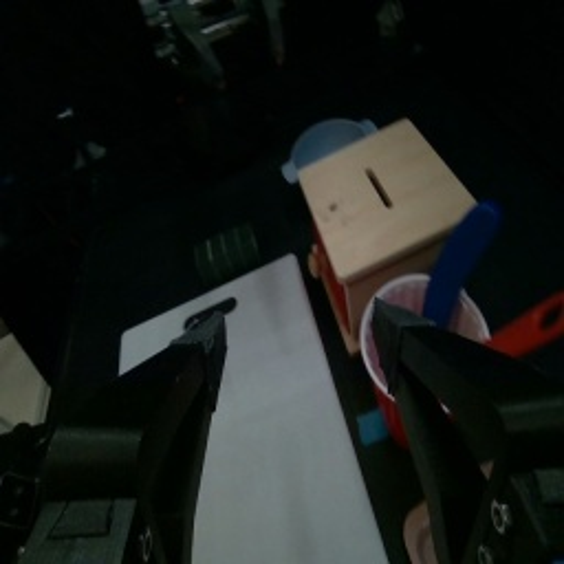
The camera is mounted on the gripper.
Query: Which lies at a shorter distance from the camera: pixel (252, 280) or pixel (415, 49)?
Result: pixel (252, 280)
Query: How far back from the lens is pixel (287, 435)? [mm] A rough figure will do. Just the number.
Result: 387
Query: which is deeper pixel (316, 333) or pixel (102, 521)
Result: pixel (316, 333)
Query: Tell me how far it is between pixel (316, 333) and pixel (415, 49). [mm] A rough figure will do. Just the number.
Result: 595
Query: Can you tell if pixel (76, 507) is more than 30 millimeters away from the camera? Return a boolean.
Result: True
